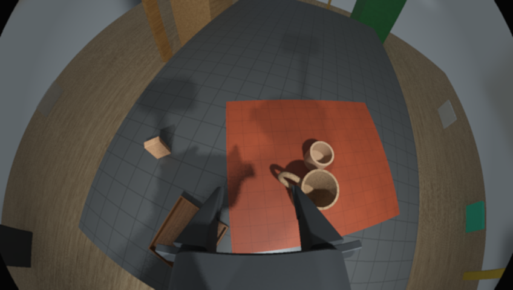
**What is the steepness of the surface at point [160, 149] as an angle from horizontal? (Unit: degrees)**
90

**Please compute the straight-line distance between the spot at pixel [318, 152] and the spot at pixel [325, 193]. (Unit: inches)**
4

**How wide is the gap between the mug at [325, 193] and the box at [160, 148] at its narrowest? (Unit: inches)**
10

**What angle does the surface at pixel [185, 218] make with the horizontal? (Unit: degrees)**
0

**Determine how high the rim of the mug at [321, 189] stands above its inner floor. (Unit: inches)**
3

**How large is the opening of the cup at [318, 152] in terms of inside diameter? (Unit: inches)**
2

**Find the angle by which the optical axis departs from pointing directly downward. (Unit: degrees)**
25

